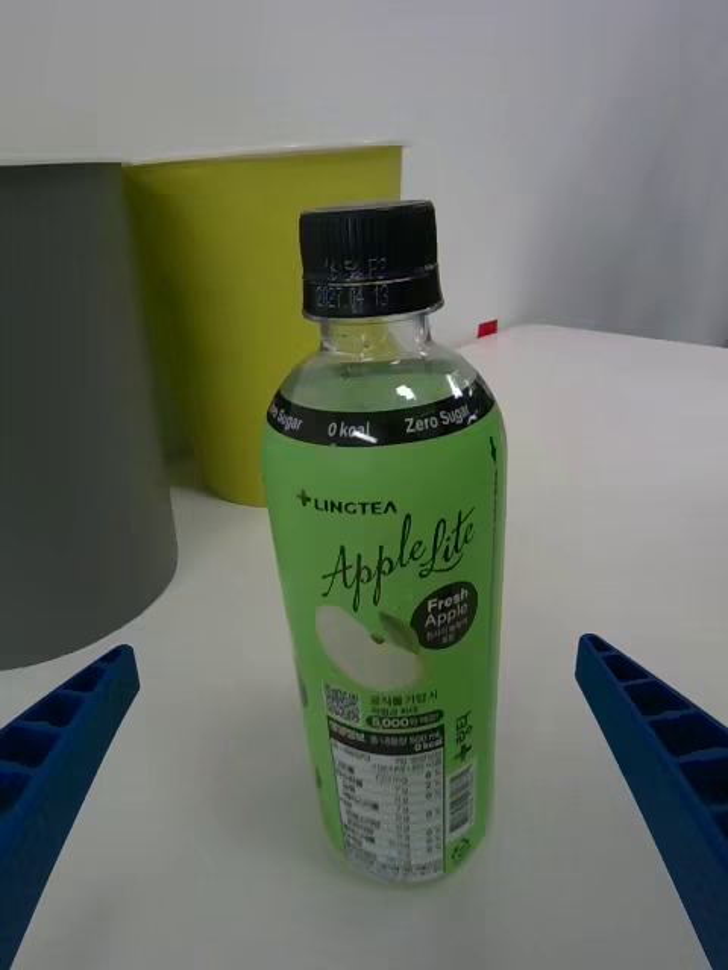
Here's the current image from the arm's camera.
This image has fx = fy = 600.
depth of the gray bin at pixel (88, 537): 30.1 cm
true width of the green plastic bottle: 5.7 cm
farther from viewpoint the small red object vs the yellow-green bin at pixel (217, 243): the small red object
